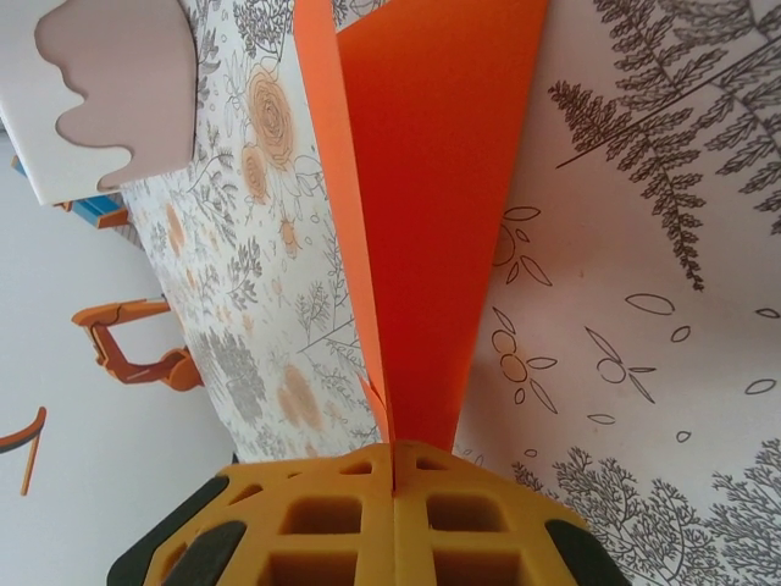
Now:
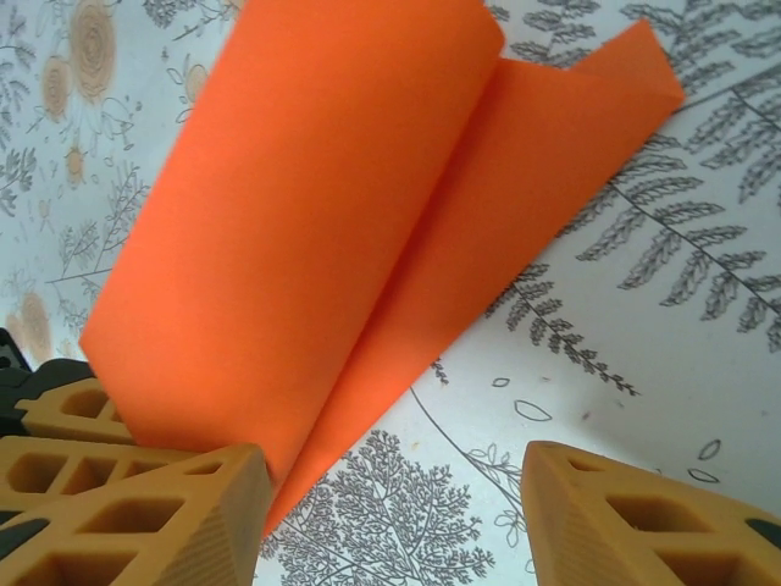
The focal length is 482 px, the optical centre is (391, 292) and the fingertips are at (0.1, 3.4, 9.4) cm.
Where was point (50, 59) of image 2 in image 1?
[243, 150]
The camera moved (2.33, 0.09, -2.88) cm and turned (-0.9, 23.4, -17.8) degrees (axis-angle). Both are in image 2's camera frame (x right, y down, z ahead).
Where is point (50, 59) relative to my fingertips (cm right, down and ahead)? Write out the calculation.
In image 1: (243, 150)
Lens distortion: small
Without the rotation = (243, 150) rotated by (0.9, -23.4, 17.8) degrees = (54, 26)
Shift in y = 26 − 59 = -33 px
Pixels from centre = 26 − 292 = -266 px
Depth = (focal length × move down − pixels from centre × move ahead) ÷ shift = (482 × 0.09 − (-266) × (-2.88)) ÷ (-33) = (43.38 − 766.08) ÷ (-33) = -722.7 ÷ (-33) = 21.9 cm
Right of the camera ≈ -15.7 cm
Down from the camera ≈ -10.7 cm
From the fingertips = (right, down, depth) − fingertips = (-15.7, -10.7, 21.9) − (0.1, 3.4, 9.4) = (-15.8, -14.1, 12.5) cm
Between the fingers? no
